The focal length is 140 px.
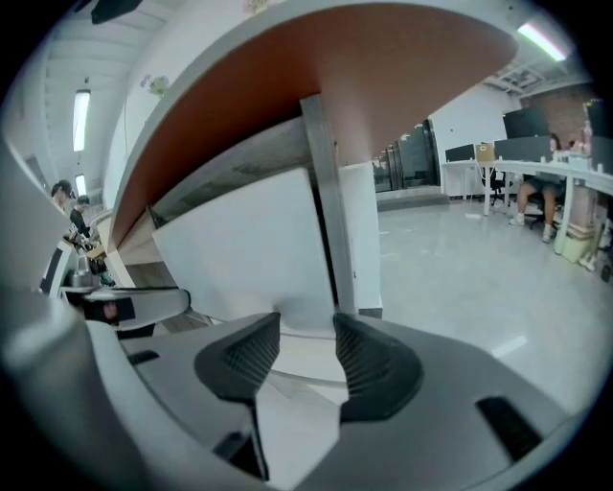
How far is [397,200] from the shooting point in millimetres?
2254

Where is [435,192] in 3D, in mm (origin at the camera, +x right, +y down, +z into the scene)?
(2404, -958, 2103)

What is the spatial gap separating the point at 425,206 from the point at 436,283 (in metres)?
1.95

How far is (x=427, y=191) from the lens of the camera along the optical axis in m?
2.16

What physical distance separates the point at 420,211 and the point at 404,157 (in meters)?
1.09

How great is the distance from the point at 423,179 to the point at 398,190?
0.57 m

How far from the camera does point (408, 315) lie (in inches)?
24.02

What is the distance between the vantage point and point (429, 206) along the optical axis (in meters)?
1.95

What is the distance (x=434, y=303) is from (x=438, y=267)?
1.194 feet

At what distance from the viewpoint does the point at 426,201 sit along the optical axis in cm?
199.6

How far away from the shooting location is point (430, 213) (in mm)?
1698

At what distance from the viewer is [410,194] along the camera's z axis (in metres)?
2.27

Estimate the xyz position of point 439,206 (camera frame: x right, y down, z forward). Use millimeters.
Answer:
(2164, -601, 1846)

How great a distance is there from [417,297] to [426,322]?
174 mm

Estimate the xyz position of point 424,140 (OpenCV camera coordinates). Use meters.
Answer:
(2.123, -1.858, 1.842)

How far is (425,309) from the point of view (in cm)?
60.2

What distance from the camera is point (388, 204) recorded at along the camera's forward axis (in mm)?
2317
